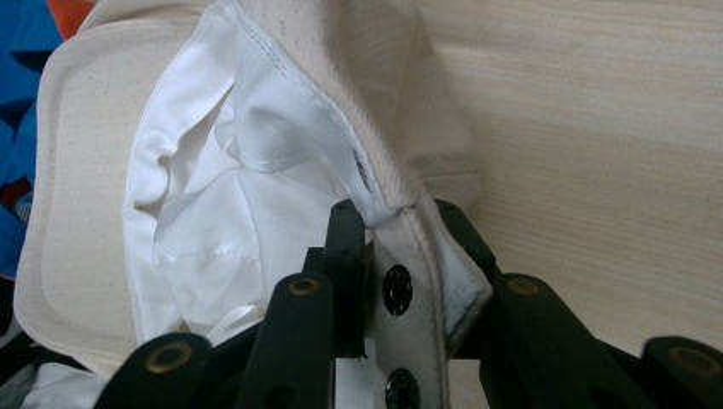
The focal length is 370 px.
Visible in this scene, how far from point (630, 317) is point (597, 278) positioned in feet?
0.054

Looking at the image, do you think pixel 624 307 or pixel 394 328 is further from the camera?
pixel 624 307

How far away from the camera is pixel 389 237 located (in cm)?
7.7

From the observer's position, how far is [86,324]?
0.218 meters

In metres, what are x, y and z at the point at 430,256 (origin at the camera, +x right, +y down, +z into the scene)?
(0.013, 0.010, 0.071)

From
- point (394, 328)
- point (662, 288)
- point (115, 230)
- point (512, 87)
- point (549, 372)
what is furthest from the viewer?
point (115, 230)

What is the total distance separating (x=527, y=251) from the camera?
14.7 cm

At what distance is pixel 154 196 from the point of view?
0.205 meters

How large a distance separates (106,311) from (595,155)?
26.4 centimetres

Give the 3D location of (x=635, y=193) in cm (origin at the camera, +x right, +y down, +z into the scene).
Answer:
(9.9, -0.4, 13.3)

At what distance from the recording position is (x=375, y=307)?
3.14 inches

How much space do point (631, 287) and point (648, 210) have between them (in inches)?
1.11

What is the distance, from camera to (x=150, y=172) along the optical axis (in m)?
0.204

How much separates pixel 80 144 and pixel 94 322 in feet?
0.347

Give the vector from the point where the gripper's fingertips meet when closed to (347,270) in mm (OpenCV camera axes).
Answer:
(-12, 7, -37)

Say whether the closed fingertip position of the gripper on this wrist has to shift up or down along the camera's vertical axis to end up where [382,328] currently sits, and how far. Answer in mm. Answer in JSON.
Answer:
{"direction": "down", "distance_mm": 20}

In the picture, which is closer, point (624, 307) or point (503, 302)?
point (503, 302)

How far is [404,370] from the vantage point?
7.3 centimetres

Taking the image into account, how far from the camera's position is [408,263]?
2.88 inches

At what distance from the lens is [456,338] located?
0.072m

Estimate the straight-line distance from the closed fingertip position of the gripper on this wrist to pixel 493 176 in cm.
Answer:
6.5

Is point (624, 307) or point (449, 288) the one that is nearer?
point (449, 288)

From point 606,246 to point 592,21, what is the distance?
8.6 cm

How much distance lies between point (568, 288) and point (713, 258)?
45 mm

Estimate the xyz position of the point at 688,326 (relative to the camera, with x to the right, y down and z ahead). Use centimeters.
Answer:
(11.2, 4.2, 12.6)

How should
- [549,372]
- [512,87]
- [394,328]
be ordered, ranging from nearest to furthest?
[549,372] → [394,328] → [512,87]

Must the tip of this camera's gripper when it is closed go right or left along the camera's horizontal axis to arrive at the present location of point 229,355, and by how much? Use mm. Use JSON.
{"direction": "left", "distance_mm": 31}
